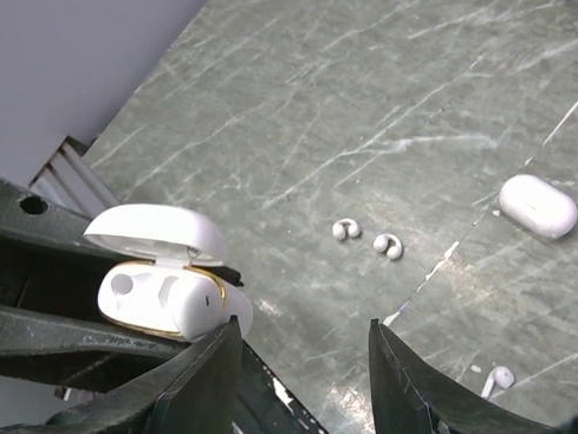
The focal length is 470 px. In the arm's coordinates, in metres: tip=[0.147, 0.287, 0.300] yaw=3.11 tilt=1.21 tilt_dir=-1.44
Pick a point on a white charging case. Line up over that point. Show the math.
White charging case: pixel (153, 295)
Going straight down, the gripper lands at: (447, 387)
Offset right in the image ≈ -0.044 m
Offset up in the image ≈ 0.012 m
Image right, in the arm's axes = (cos(yaw), sin(yaw)) = (cos(3.11), sin(3.11)) = (-1.000, 0.032)
Image up, in the arm's axes = (-sin(yaw), cos(yaw)) = (-0.032, -1.000)
Move = offset right × image right + offset up × image up = -0.044 × (-1.000, 0.032) + 0.012 × (-0.032, -1.000) = (0.044, -0.013) m
Target = tip + move = (0.147, 0.287) + (0.044, -0.013) = (0.191, 0.274) m
Distance to move = √(0.044² + (-0.013)²) = 0.046 m
Lined up before moving (within 0.02 m)? 0.046 ≥ 0.02, so no
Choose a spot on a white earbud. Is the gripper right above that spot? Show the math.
White earbud: pixel (502, 377)
Going straight down, the gripper lands at: (447, 387)
Offset right in the image ≈ 0.046 m
Offset up in the image ≈ 0.005 m
Image right, in the arm's axes = (cos(yaw), sin(yaw)) = (cos(3.11), sin(3.11)) = (-1.000, 0.032)
Image up, in the arm's axes = (-sin(yaw), cos(yaw)) = (-0.032, -1.000)
Move = offset right × image right + offset up × image up = 0.046 × (-1.000, 0.032) + 0.005 × (-0.032, -1.000) = (-0.046, -0.004) m
Target = tip + move = (0.147, 0.287) + (-0.046, -0.004) = (0.101, 0.283) m
Distance to move = √((-0.046)² + (-0.004)²) = 0.046 m
Lined up (within 0.02 m)? 0.046 ≥ 0.02, so no
